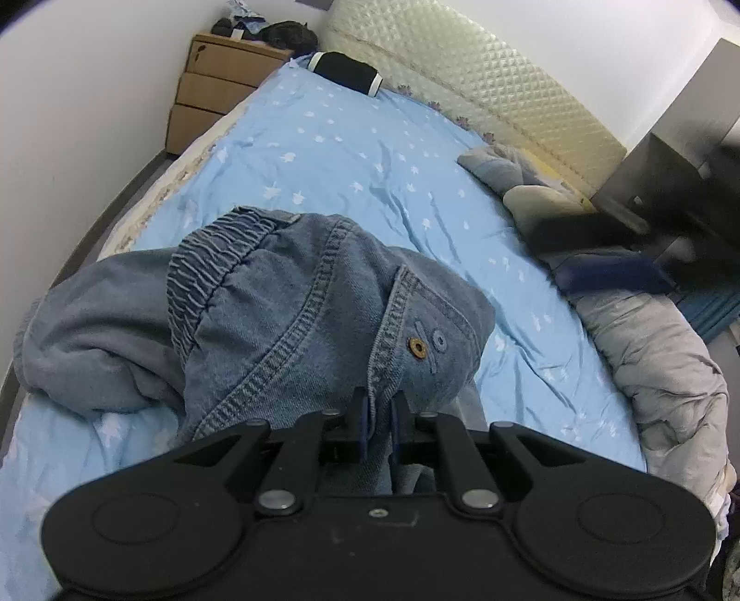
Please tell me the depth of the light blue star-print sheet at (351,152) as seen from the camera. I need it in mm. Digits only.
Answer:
706
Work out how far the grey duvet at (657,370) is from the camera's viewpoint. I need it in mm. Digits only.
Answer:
543
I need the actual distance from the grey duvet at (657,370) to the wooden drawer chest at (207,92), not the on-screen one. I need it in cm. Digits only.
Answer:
166.2
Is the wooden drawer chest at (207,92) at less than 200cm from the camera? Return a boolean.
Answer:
true
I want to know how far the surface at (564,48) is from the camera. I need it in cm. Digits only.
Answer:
111.8
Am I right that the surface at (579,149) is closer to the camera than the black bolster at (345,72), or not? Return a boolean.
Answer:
false
